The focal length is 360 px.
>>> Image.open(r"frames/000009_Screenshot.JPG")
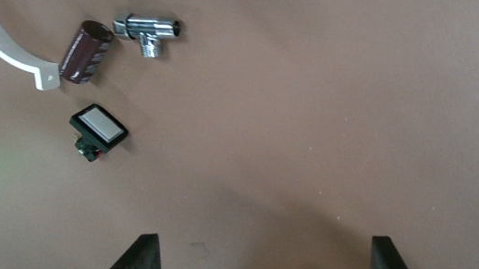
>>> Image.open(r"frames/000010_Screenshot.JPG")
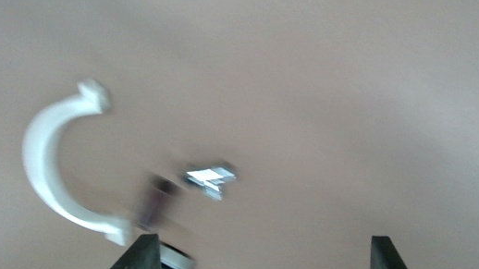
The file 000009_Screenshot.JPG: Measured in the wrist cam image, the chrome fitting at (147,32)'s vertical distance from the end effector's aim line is 12.7 centimetres up.
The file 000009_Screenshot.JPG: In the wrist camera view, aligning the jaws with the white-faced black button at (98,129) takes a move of 18.7 centimetres to the left and 3.5 centimetres up.
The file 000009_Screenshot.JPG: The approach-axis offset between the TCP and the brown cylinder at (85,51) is 18.7 centimetres.
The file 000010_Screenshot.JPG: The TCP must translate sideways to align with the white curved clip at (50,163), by 28.4 centimetres to the left.
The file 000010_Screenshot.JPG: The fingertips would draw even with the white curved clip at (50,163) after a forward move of 27.5 centimetres.
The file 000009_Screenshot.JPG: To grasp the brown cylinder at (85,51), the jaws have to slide left.
